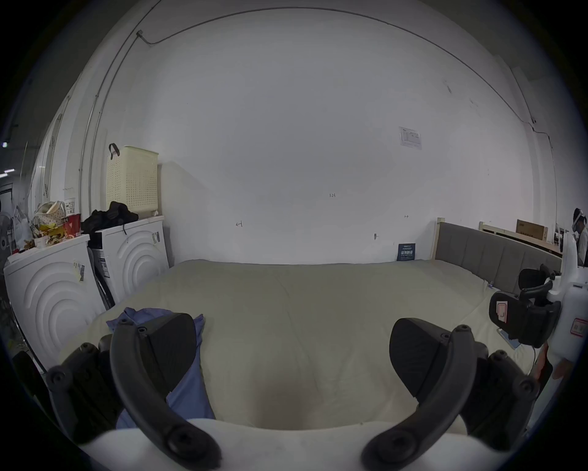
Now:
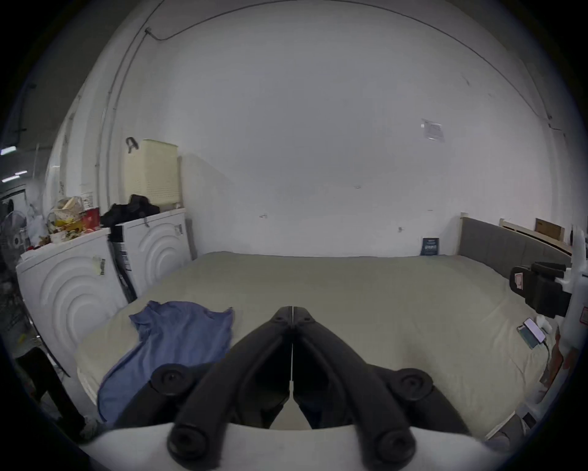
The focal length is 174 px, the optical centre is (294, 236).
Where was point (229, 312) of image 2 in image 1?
[200, 318]
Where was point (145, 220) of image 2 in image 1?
[123, 227]
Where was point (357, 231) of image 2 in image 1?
[332, 238]
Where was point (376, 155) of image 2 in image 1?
[351, 164]
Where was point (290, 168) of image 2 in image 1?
[265, 177]
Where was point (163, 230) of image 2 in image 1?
[141, 238]
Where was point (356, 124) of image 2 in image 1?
[332, 133]
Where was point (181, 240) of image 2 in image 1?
[159, 248]
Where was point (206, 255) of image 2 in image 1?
[183, 263]
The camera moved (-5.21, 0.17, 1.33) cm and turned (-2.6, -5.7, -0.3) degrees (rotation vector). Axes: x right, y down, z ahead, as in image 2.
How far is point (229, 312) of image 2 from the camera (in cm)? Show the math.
In image 1: (200, 318)
Lens distortion: too large to triangulate
Depth by eye ≈ 55.5 cm
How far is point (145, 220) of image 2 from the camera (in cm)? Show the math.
In image 1: (123, 227)
Lens distortion: too large to triangulate
Depth by eye ≈ 73.0 cm
